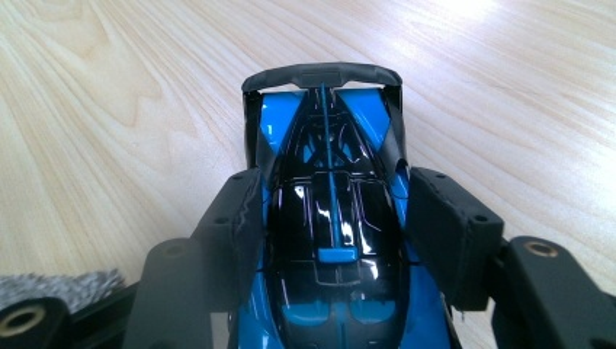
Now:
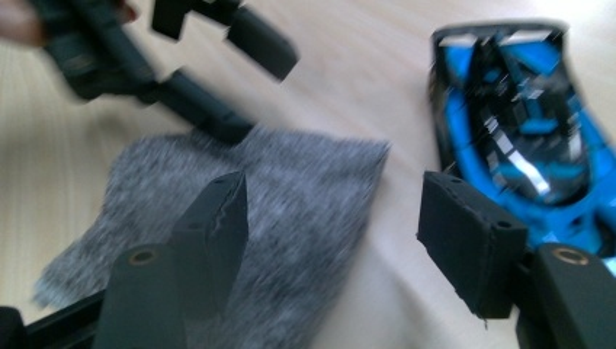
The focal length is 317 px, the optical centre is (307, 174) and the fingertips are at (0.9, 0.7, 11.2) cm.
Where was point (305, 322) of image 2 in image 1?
out of view
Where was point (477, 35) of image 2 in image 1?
[301, 87]
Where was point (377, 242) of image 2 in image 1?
out of view
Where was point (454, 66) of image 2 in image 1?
[266, 135]
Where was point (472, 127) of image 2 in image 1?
[267, 244]
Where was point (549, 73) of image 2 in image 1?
[379, 142]
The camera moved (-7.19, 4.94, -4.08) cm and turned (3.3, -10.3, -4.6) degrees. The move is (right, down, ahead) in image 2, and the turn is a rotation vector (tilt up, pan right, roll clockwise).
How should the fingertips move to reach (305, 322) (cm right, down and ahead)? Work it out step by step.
Match in image 1: out of view, so can't triangulate
Depth ≈ 11.2 cm
Right of the camera = (x − centre x) × depth ÷ focal length = (305 − 307) × 11.2 ÷ 317 = -0.1 cm
Down from the camera = (y − centre y) × depth ÷ focal length = (322 − 174) × 11.2 ÷ 317 = 5.2 cm
From the fingertips = (right, down, depth) − fingertips = (-0.1, 5.2, 11.2) − (0.9, 0.7, 11.2) = (-1.0, 4.5, 0.0) cm
Between the fingers? no
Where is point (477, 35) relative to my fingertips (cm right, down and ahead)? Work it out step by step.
Match in image 1: (301, 87)
Lens distortion: small
Without the rotation = (301, 87) rotated by (-3.3, 10.3, 4.6) degrees = (364, 107)
Disparity in x = 364 − 477 = -113 px
Pixels from centre = 364 − 307 = 57 px
Depth = (focal length × move right − pixels from centre × move ahead) ÷ disparity = (317 × (-7.19) − 57 × (-4.08)) ÷ (-113) = (-2279.23 − (-232.56)) ÷ (-113) = -2046.67 ÷ (-113) = 18.1 cm
Right of the camera = (x − centre x) × depth ÷ focal length = (477 − 307) × 18.1 ÷ 317 = 9.7 cm
Down from the camera = (y − centre y) × depth ÷ focal length = (35 − 174) × 18.1 ÷ 317 = -7.9 cm
From the fingertips = (right, down, depth) − fingertips = (9.7, -7.9, 18.1) − (0.9, 0.7, 11.2) = (8.8, -8.6, 6.9) cm
Between the fingers? no
